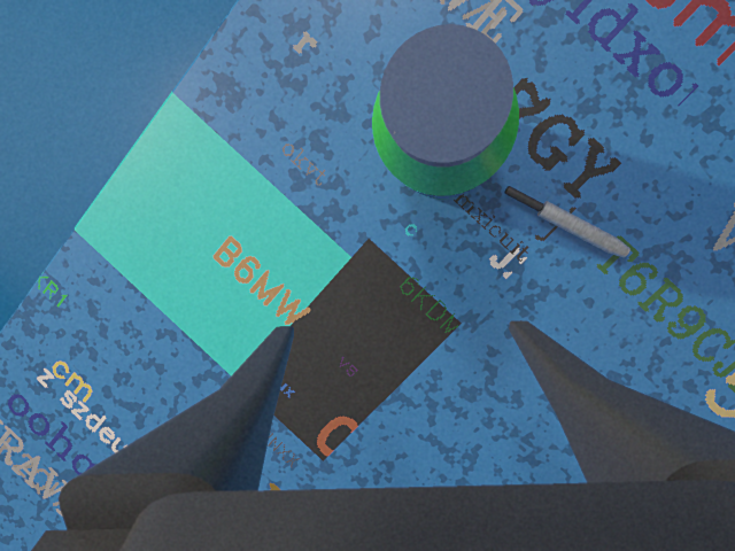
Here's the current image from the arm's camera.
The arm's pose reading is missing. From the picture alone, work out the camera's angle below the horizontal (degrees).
78
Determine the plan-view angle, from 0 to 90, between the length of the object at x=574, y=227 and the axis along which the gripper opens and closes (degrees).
29
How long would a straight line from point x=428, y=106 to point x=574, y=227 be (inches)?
5
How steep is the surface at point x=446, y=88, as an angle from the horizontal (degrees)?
0
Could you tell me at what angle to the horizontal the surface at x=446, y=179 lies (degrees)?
69
